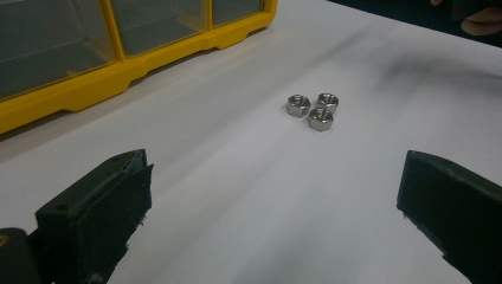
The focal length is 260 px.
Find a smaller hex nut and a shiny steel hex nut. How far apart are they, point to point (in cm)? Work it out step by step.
Smaller hex nut: at (327, 99), depth ≈ 27.3 cm
Shiny steel hex nut: at (298, 103), depth ≈ 26.5 cm
Gap across the image ≈ 3.2 cm
Depth gap = 27.3 − 26.5 = 0.8 cm
Distance = √(gap across the image² + depth gap²) = √(3.2² + 0.8²) = 3.3 cm
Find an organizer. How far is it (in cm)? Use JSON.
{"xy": [82, 45], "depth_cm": 22.5}
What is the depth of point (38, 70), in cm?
21.0
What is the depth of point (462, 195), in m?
0.066
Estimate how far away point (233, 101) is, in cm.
27.0
